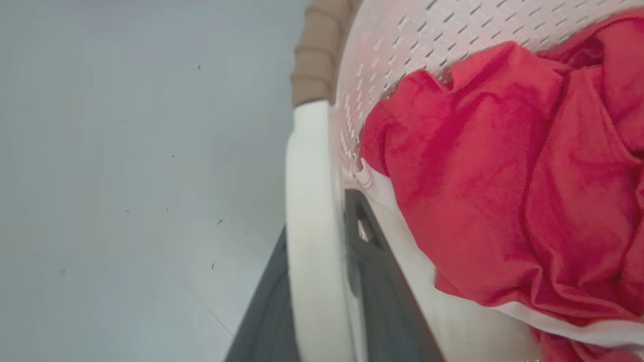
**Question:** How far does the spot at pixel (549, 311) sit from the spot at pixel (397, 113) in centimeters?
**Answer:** 12.4cm

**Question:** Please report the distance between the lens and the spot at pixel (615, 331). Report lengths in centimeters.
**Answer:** 14.1cm

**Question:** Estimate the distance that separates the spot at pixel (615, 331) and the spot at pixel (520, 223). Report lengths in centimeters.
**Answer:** 6.1cm

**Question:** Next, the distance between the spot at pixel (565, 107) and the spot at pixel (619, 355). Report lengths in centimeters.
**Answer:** 11.7cm

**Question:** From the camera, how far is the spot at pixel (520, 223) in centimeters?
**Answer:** 16.8cm

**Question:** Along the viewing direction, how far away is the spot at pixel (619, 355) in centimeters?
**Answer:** 14.0cm

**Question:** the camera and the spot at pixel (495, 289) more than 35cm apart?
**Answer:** no

